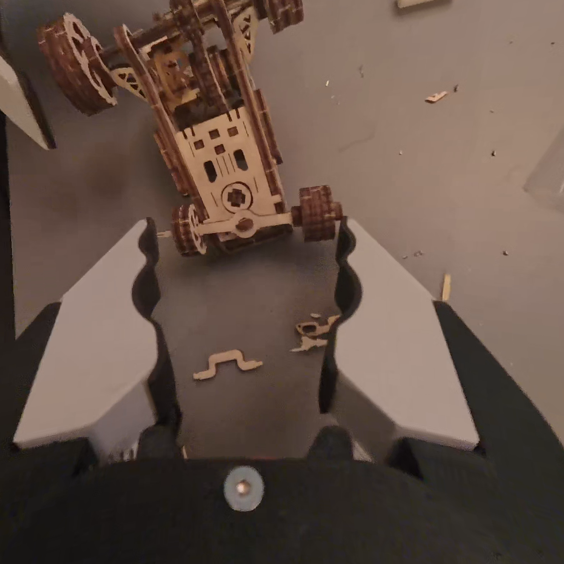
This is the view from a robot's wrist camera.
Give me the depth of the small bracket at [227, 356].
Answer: 156 millimetres
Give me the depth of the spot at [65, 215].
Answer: 177 millimetres
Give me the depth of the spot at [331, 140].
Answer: 164 millimetres
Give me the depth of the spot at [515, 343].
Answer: 148 millimetres
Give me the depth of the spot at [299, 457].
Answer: 153 millimetres
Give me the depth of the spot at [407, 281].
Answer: 101 millimetres
